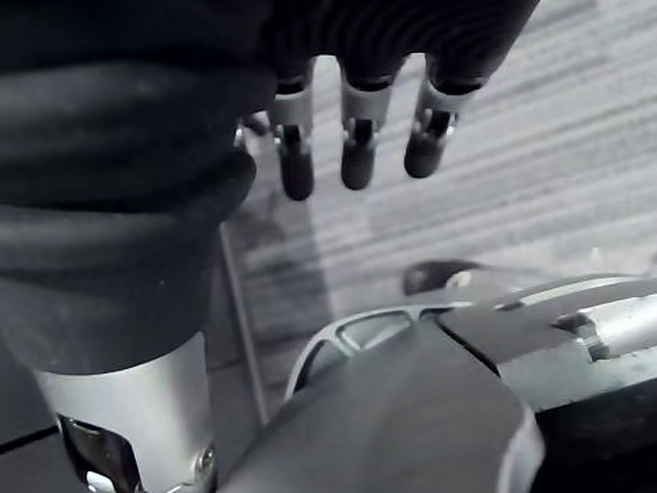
The spot at pixel (330,190) has a depth from the camera of 63 centimetres.
The spot at pixel (524,458) appears at a camera distance of 8 centimetres.
The spot at pixel (330,190) and the spot at pixel (524,458) are 56 centimetres apart.
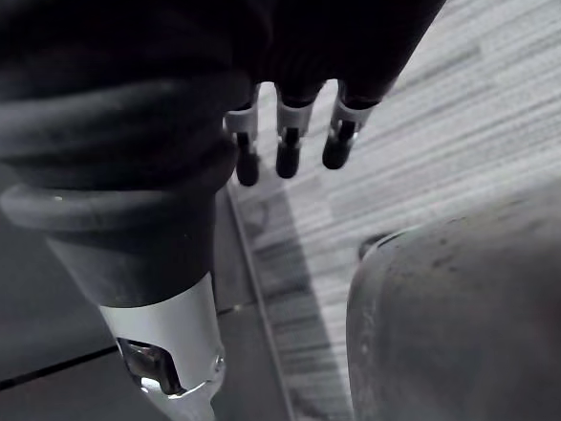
The spot at pixel (274,78) has a depth from the camera of 10 centimetres.
The spot at pixel (288,157) appears at a camera distance of 19 centimetres.
The spot at pixel (526,358) and the spot at pixel (528,332) are 1 centimetre apart.
